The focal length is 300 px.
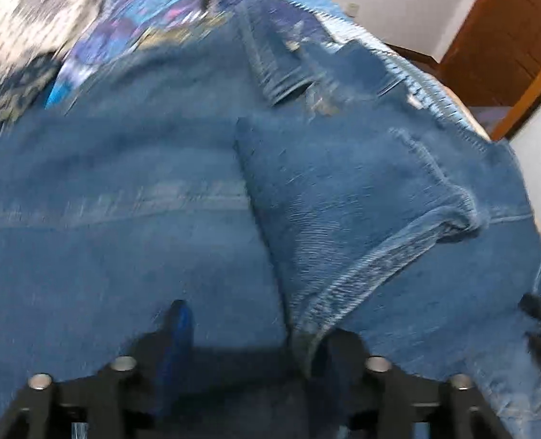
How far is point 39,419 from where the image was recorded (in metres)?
0.042

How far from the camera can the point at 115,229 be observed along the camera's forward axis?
0.138 meters

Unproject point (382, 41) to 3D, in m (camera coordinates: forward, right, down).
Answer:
(1.585, 0.757, -1.175)

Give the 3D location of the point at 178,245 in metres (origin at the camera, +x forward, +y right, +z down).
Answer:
(0.141, -0.046, 0.013)

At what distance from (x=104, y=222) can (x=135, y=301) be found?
4.8 cm

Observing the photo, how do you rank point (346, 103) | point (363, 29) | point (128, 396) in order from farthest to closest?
1. point (363, 29)
2. point (346, 103)
3. point (128, 396)

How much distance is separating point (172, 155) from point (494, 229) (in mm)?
248

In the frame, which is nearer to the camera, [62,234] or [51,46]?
[62,234]

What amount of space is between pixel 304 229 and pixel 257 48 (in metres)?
0.154

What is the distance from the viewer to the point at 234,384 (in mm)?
111

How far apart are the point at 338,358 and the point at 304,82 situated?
197 millimetres

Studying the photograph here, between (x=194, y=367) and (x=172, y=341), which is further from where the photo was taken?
(x=194, y=367)

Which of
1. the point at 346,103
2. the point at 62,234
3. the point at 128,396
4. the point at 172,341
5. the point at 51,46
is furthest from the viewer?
the point at 51,46

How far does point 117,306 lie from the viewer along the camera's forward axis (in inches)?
4.62

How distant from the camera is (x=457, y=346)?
0.131 m

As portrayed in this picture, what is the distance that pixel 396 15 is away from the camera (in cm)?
139.3

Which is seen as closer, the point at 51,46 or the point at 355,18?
the point at 51,46

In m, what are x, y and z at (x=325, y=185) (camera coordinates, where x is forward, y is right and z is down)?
(0.145, 0.027, -0.017)

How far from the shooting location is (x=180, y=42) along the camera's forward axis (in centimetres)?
19.2

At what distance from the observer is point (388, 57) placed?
39.0cm

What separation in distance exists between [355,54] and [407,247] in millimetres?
247

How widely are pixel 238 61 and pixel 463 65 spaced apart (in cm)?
210.3

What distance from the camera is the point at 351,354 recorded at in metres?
0.085
